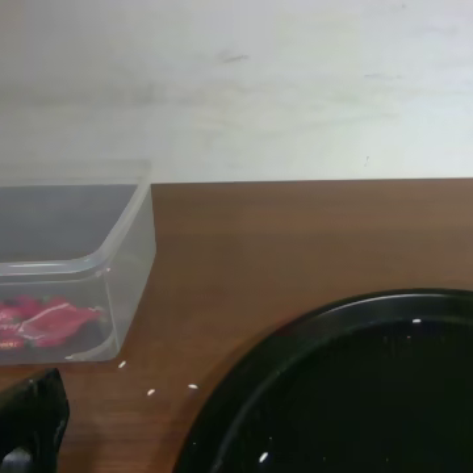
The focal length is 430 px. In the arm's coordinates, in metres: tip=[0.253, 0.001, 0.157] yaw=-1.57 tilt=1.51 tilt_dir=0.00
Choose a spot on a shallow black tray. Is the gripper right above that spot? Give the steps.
Shallow black tray: at (347, 398)
Going straight down, the gripper lands: below the picture
Error right in the picture ≈ 0.046 m
Error up in the picture ≈ 0.132 m
Picture right, in the arm's axes = (cos(yaw), sin(yaw)) = (cos(-1.57), sin(-1.57)) = (0.001, -1.000)
Picture up, in the arm's axes = (-sin(yaw), cos(yaw)) = (1.000, 0.001)
Move = error right × picture right + error up × picture up = 0.046 × (0.001, -1.000) + 0.132 × (1.000, 0.001) = (0.132, -0.046) m
Target = tip + move = (0.253, 0.001) + (0.132, -0.046) = (0.385, -0.045) m
Length of the move = √(0.132² + (-0.046)²) = 0.140 m
Lined up (within 0.02 m)? 0.140 ≥ 0.02, so no
